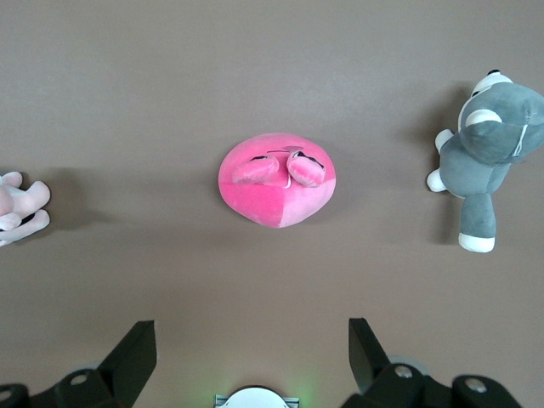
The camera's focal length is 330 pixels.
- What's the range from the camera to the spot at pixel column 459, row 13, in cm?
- I'd say 54.5cm.
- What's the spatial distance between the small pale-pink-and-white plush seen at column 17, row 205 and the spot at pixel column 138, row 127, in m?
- Straight line: 0.239m.
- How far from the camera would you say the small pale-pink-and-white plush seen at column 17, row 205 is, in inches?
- 21.7in.
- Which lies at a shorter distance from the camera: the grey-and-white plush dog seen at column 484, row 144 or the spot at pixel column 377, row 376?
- The closer one is the spot at pixel column 377, row 376.
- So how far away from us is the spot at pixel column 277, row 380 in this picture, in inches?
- I'd say 27.5in.
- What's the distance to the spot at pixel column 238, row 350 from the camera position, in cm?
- Approximately 68.4cm.
